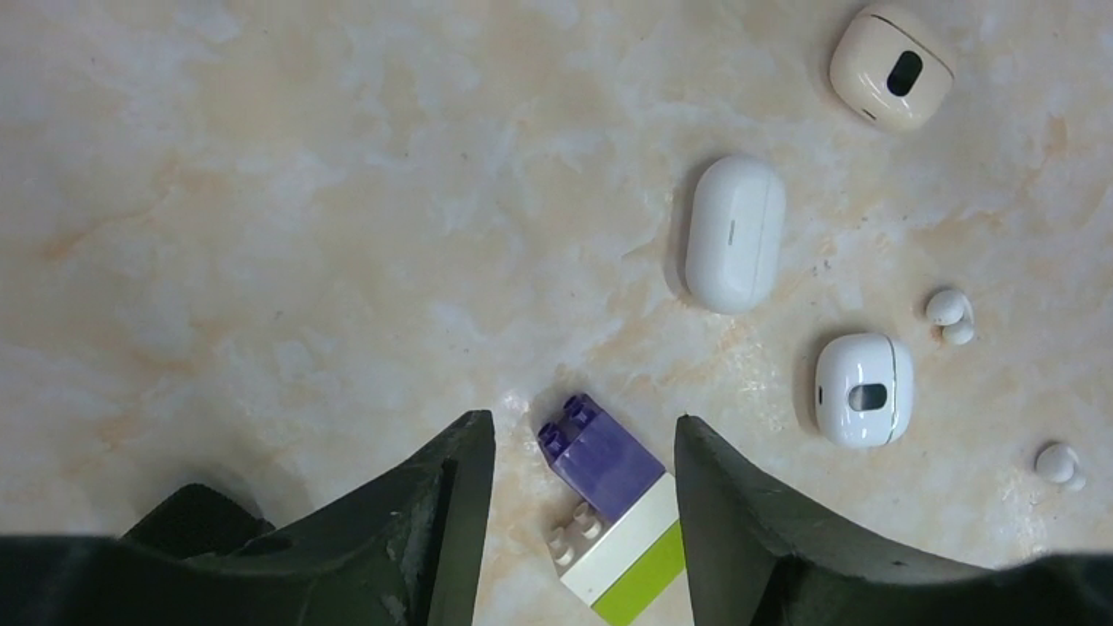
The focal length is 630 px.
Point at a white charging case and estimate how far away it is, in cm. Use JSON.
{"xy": [862, 397], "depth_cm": 28.4}
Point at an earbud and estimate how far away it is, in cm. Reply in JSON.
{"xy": [948, 310], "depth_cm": 30.0}
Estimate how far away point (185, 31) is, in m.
0.232
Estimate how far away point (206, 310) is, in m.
0.247
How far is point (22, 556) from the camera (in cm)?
3.4
